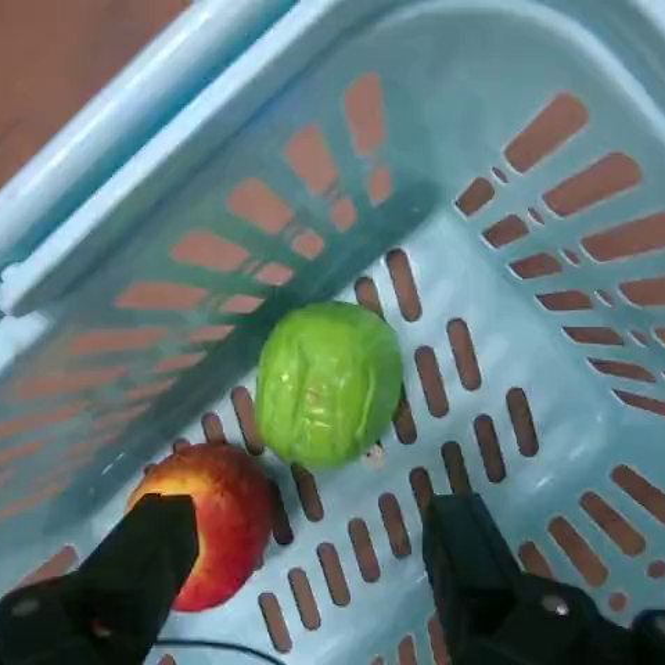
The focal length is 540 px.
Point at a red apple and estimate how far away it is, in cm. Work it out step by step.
Position in the image: (218, 524)
Edge pixels: (179, 445), (243, 585)
Size in the image = sqrt((243 - 179)^2 + (585 - 445)^2) = 154 px
True size: about 7.2 cm
Depth = focal length * true size / size in the image = 540 * 7.2 / 154 = 25.2 cm
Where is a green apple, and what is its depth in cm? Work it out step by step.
Position in the image: (327, 385)
Edge pixels: (329, 302), (329, 468)
Size in the image = 468 - 302 = 166 px
True size: about 6.9 cm
Depth = focal length * true size / size in the image = 540 * 6.9 / 166 = 22.4 cm
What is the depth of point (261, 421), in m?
0.220
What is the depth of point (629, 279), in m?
0.167
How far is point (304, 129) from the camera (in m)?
0.128
